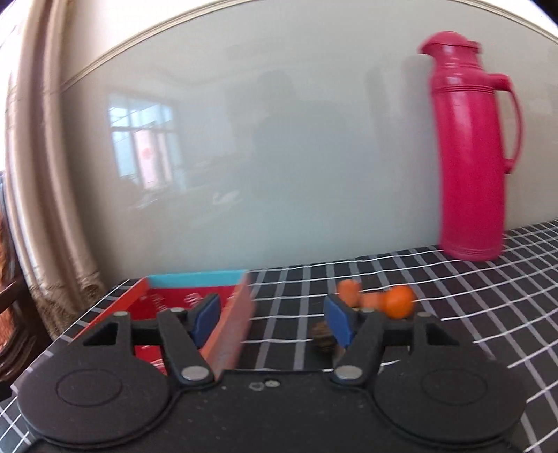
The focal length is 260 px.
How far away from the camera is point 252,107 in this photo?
425mm

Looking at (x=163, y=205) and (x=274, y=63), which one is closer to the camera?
(x=274, y=63)

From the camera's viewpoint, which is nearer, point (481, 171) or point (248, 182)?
point (481, 171)

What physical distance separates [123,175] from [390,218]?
563 millimetres

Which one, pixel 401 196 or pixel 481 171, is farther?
pixel 401 196

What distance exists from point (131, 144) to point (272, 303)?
440 millimetres

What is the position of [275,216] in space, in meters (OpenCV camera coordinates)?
(0.005, -0.039, 0.480)

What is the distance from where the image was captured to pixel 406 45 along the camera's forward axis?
34.0 cm

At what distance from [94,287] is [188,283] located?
360 mm

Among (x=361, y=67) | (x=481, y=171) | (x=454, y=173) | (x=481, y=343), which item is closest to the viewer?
(x=481, y=343)

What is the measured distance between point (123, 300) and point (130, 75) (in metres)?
0.474

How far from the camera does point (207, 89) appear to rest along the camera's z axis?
0.423 meters

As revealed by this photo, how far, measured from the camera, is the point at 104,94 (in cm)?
44.5

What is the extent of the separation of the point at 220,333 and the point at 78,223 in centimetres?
50.5

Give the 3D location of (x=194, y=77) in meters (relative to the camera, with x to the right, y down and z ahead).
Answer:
(-0.153, -0.310, 0.418)

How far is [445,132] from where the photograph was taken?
0.320m

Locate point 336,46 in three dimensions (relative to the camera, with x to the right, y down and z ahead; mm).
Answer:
(115, -344, 366)

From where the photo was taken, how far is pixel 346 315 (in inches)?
3.75

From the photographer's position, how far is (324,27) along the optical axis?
35.5cm

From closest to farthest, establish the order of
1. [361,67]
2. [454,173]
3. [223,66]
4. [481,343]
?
[481,343], [454,173], [361,67], [223,66]

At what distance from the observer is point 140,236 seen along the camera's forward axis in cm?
53.8

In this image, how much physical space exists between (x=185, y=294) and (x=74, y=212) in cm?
38.3

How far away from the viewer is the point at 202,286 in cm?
35.1
